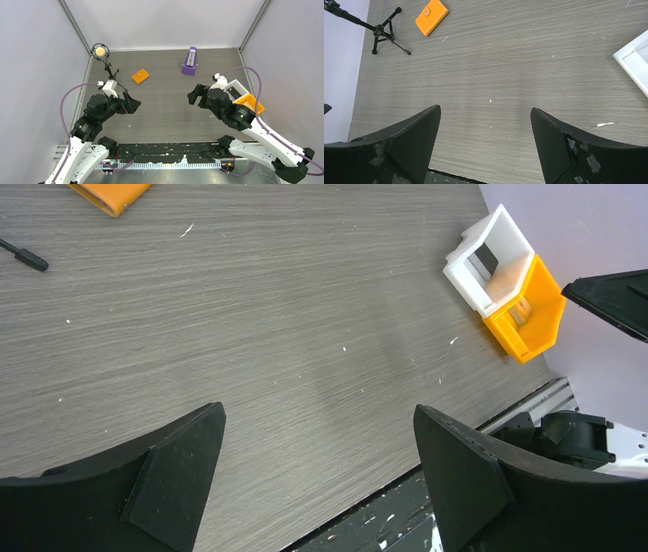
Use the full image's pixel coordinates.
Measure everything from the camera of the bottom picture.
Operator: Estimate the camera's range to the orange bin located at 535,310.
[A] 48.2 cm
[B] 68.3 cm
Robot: B
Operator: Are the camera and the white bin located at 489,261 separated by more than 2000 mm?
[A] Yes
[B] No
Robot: B
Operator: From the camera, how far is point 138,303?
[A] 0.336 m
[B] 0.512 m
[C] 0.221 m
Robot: A
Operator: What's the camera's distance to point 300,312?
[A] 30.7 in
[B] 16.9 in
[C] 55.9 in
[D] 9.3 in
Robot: B
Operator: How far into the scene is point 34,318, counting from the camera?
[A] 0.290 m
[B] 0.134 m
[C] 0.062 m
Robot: A
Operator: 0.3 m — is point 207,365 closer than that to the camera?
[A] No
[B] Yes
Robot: A
